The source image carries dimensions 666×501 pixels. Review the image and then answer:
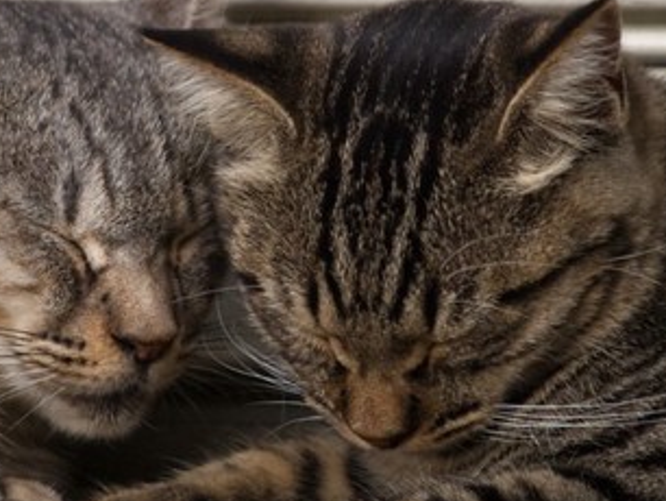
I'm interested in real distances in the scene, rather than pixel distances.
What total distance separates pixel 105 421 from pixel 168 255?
0.33 m

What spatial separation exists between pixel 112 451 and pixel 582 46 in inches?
59.3

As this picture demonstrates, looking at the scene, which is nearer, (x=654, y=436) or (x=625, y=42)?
(x=654, y=436)

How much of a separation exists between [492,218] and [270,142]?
44 centimetres

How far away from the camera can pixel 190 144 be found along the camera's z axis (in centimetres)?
350

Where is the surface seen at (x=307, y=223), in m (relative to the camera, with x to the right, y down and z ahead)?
(-0.04, -0.05, 3.26)

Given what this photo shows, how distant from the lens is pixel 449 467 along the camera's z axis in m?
3.36

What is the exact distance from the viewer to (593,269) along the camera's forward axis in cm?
325

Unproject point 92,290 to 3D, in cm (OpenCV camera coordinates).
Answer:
(-44, 7, 333)

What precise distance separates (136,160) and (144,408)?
471mm

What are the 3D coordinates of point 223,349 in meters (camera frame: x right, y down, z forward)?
(-0.23, 0.20, 3.77)

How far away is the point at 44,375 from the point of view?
3.34 m

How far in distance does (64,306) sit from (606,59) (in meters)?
1.06

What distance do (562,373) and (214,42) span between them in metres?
0.85

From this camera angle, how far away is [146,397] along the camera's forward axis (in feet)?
11.3

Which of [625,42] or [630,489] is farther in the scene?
[625,42]

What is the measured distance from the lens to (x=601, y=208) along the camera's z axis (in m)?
3.23

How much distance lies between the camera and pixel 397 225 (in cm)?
317

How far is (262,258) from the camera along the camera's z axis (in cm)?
333

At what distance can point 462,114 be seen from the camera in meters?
3.17

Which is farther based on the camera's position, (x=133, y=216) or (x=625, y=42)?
(x=625, y=42)
